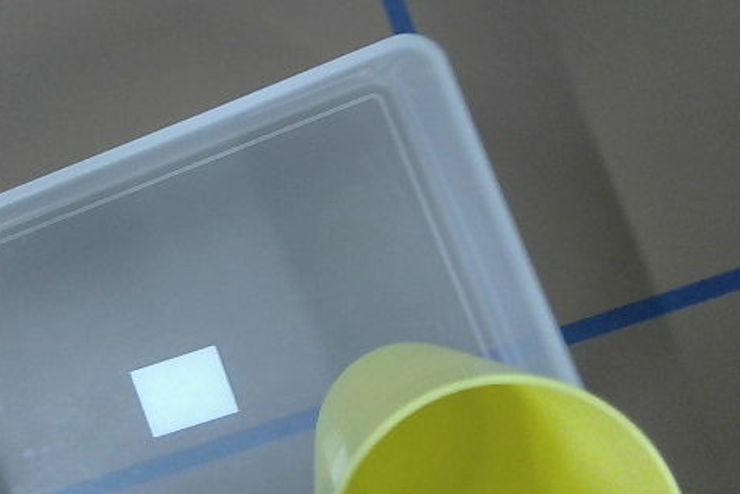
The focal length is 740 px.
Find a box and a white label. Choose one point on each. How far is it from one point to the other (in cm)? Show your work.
Box: pixel (80, 313), depth ≈ 36.9 cm
White label: pixel (186, 389), depth ≈ 36.7 cm
Gap across the image ≈ 6.5 cm
Depth gap = 36.9 − 36.7 = 0.2 cm
Distance = √(gap across the image² + depth gap²) = √(6.5² + 0.2²) = 6.5 cm
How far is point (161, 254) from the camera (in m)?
0.366
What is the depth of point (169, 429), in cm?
36.8
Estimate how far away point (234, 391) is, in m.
0.366
